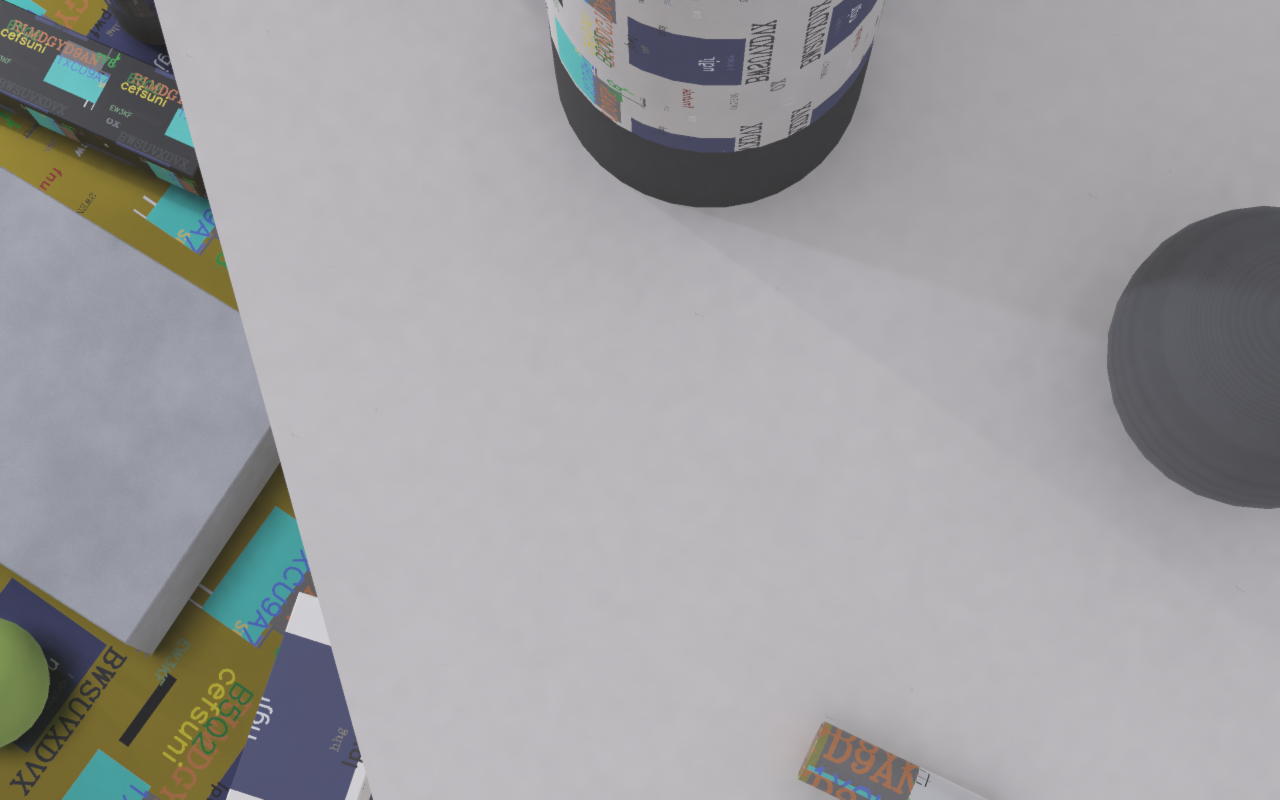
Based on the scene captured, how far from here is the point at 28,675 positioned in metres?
1.054

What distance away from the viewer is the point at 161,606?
1071mm

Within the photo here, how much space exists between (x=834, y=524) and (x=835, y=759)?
0.057m

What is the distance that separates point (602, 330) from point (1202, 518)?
14.8 cm

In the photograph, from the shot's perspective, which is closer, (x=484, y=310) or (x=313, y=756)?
(x=484, y=310)

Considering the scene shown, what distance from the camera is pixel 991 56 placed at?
51.1 centimetres

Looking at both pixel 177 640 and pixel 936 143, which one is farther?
pixel 177 640

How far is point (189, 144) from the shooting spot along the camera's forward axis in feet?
3.700

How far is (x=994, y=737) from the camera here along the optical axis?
0.475m

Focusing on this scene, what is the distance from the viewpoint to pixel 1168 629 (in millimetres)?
480

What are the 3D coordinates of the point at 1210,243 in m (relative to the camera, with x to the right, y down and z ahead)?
(0.122, -0.033, 0.443)

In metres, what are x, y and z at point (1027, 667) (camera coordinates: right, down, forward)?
(0.089, 0.062, 0.478)

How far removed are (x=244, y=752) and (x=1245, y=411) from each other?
686 millimetres

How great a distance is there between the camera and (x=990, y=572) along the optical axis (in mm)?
483

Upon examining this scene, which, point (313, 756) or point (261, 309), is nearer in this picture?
point (261, 309)

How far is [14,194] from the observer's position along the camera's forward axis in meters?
1.103

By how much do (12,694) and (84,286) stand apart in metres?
0.214

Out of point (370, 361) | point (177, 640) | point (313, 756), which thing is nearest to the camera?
point (370, 361)

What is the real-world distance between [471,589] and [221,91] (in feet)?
0.455

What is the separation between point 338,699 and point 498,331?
1.834 ft

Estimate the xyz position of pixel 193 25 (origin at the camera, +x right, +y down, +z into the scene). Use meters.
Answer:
(-0.111, -0.093, 0.515)

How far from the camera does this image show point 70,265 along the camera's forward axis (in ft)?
3.589

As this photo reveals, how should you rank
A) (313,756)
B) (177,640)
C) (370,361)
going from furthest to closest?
(177,640) > (313,756) > (370,361)
